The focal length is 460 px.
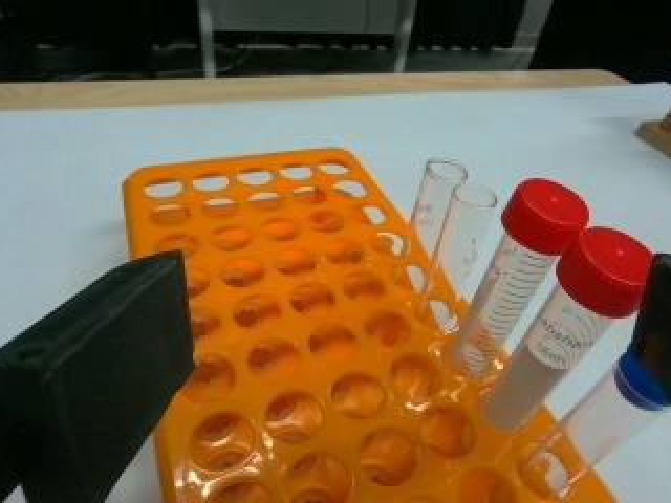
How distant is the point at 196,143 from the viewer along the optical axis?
34.9 cm

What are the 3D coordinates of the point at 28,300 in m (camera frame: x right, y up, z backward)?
(-0.148, -0.024, -0.230)

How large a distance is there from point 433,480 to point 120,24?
174.7 centimetres

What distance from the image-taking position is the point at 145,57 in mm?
1547

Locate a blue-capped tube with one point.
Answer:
(642, 380)

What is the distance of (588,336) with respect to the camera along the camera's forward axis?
110mm

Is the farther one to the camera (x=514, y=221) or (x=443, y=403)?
(x=443, y=403)

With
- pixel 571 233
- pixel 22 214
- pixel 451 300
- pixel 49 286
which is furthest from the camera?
pixel 22 214

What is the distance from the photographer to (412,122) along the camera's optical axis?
1.361 feet

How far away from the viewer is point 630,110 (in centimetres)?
50.6

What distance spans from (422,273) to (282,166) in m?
0.108

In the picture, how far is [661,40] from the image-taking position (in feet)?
3.509

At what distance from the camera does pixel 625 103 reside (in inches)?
20.27

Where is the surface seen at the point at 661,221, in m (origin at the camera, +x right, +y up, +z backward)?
(0.258, 0.024, -0.339)

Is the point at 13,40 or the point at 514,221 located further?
the point at 13,40

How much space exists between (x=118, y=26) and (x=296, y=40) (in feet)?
2.797

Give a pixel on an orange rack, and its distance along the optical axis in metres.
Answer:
(271, 315), 0.180 metres

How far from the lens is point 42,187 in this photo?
0.294 m

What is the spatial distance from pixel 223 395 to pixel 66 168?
0.763 ft
